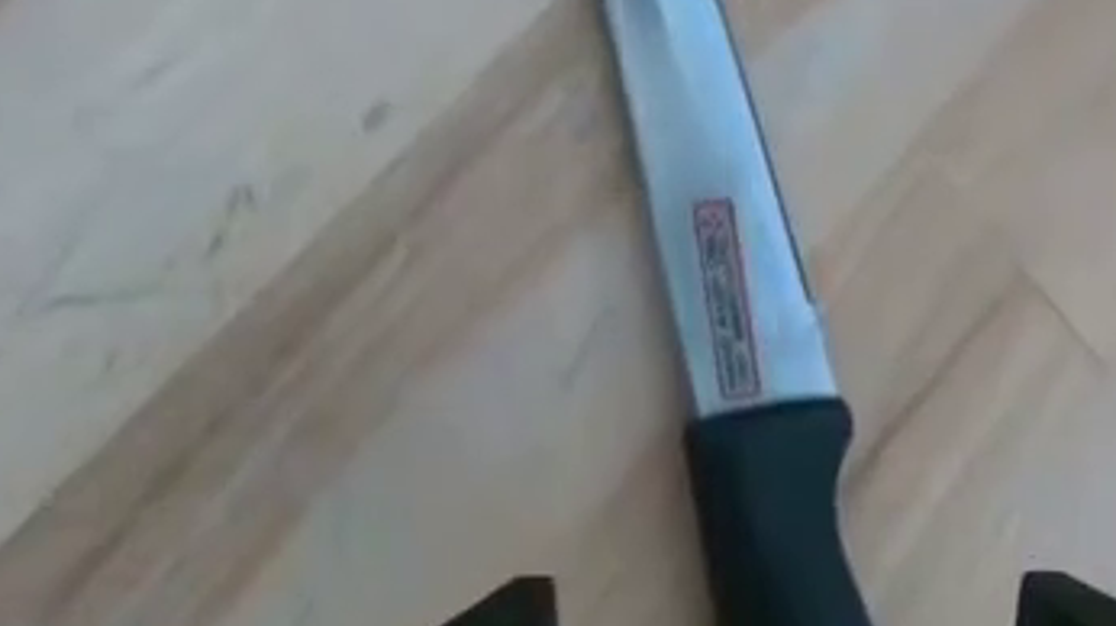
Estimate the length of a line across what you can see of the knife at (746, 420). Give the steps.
Actual size ≈ 2.1 cm
Edge pixels: (687, 432), (839, 402)
Size in pixels = √((839 - 687)² + (432 - 402)²) = 155 px
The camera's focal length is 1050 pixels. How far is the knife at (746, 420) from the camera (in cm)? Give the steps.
Depth = focal length × actual size / size in pixels = 1050 × 2.1 / 155 = 14.2 cm
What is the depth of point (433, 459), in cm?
12.4
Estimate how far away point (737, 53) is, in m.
0.135
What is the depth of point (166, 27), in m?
0.112
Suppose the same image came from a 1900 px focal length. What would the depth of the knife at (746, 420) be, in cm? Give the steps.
Depth = focal length × actual size / size in pixels = 1900 × 2.1 / 155 = 25.7 cm
